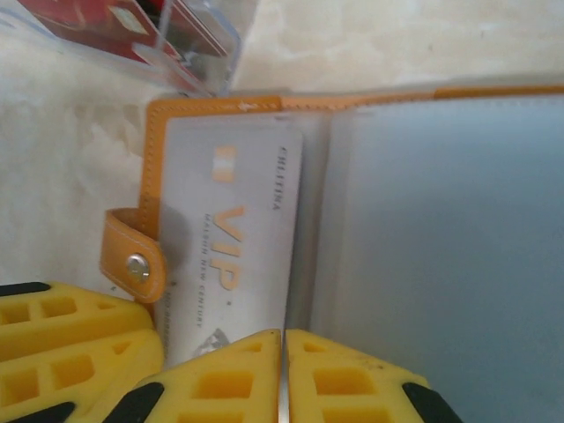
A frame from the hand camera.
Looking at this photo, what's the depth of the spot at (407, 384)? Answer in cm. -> 6.3 cm
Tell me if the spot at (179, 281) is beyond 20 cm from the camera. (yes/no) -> No
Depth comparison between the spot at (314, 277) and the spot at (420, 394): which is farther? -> The spot at (314, 277)
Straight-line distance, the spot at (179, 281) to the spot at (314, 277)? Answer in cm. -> 5.2 cm
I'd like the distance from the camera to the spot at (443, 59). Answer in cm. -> 8.7 cm
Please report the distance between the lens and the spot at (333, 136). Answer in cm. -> 9.4 cm
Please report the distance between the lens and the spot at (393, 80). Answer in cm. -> 9.3 cm
